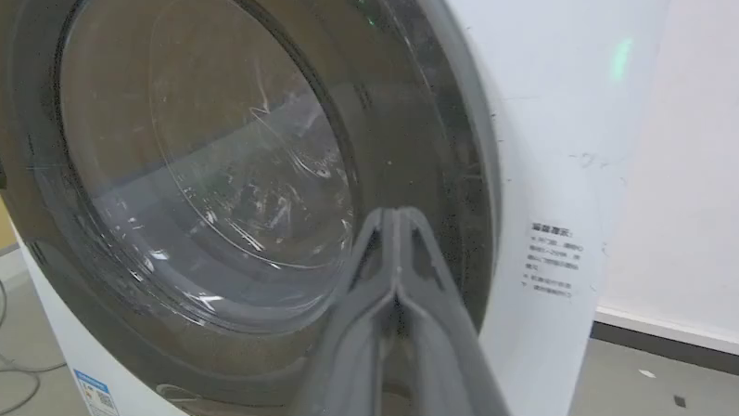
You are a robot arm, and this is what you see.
What's the camera's distance to the door seen at (196, 145) (cm)?
41.0

What's the camera's distance to pixel (528, 316) (cm)?
28.7

What's the camera's distance to pixel (664, 125) (cm)?
64.6

What's the camera's distance to pixel (145, 108) (cm)?
41.2

What's the camera's distance to pixel (492, 125) (cm)?
24.5

